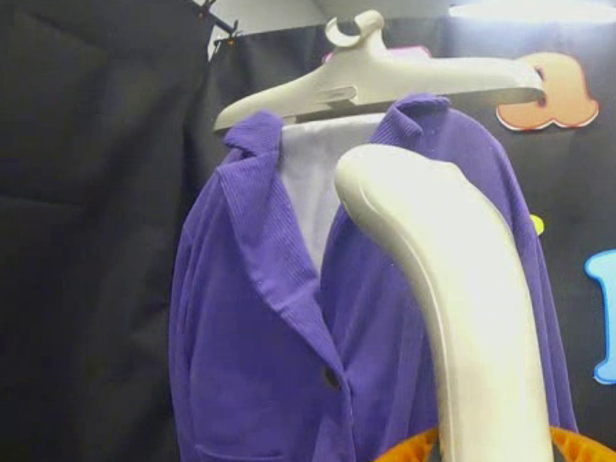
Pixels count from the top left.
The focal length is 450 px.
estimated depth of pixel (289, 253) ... 397 mm.
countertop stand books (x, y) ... Countertop stand books not found.
